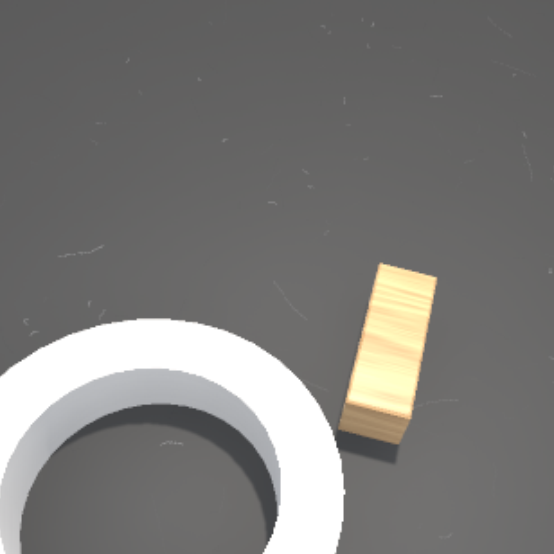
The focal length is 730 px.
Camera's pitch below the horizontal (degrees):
53°
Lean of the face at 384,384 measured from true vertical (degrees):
90°
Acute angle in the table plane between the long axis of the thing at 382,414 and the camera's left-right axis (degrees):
75°
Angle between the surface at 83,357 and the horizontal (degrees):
0°
